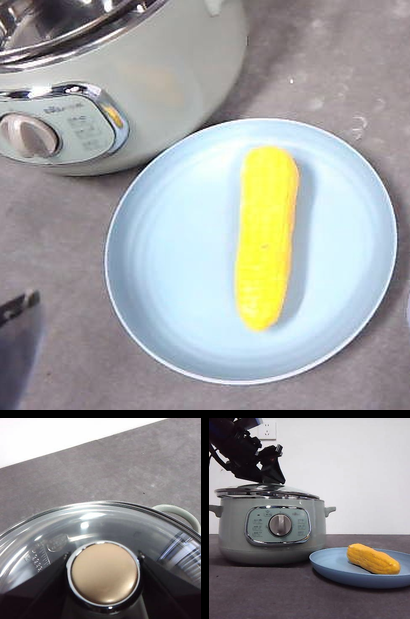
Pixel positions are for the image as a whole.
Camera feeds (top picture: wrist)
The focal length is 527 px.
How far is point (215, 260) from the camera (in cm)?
37.4
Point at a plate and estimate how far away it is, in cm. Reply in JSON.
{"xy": [187, 274], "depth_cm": 37.3}
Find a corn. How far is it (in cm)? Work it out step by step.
Position in the image: (267, 233)
Endpoints: (255, 330), (273, 147)
Apparent size = √((273 - 255)² + (330 - 147)²) = 184 px
Actual size ≈ 12.9 cm
Depth = focal length × actual size / apparent size = 527 × 12.9 / 184 = 36.9 cm
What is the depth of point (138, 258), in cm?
38.3
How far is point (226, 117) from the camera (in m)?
0.449
